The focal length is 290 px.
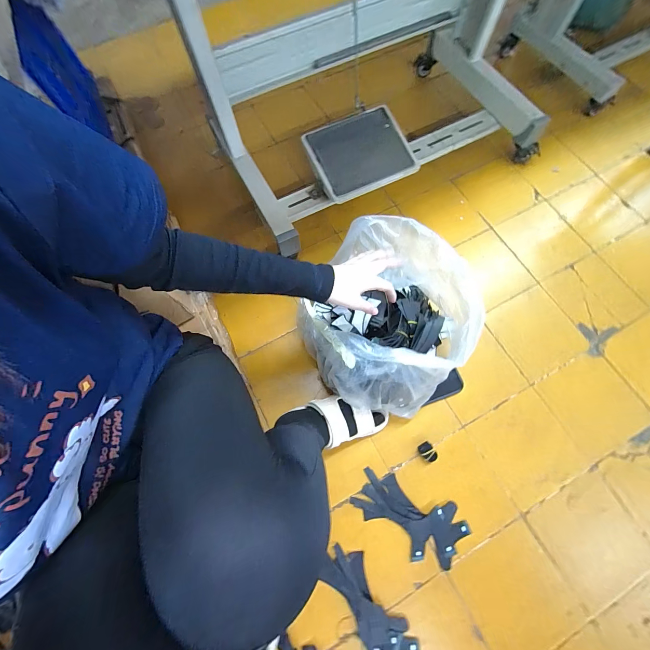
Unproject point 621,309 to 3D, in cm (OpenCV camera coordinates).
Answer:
(74.2, -3.8, 73.4)

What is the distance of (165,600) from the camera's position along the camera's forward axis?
0.620 feet

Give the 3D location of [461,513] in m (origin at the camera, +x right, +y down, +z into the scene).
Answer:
(0.285, 0.395, 0.613)

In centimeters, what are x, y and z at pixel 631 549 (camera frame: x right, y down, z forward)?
(61.2, 44.8, 58.6)

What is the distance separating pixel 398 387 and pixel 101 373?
454mm

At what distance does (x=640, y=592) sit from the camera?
1.853 feet

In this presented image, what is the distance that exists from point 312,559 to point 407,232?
466mm

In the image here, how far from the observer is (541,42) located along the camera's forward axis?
0.903m

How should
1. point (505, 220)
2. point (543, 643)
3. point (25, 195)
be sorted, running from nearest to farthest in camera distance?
point (25, 195), point (543, 643), point (505, 220)

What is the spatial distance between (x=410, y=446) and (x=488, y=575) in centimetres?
26.7

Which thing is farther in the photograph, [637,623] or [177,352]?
[637,623]

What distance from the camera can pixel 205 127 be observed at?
940 millimetres

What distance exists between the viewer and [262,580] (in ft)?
0.655

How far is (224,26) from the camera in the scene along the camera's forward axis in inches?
44.74

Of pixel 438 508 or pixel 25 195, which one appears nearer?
pixel 25 195

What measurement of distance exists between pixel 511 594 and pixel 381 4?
4.257 feet

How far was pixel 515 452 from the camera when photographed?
64.6 centimetres

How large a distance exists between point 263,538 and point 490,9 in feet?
3.935

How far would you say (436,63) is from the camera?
0.933 meters

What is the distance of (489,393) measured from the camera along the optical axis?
27.39 inches

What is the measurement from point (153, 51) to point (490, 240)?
125.4 centimetres

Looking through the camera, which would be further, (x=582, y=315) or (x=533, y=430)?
(x=582, y=315)

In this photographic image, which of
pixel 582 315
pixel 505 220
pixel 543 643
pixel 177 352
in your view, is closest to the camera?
pixel 177 352
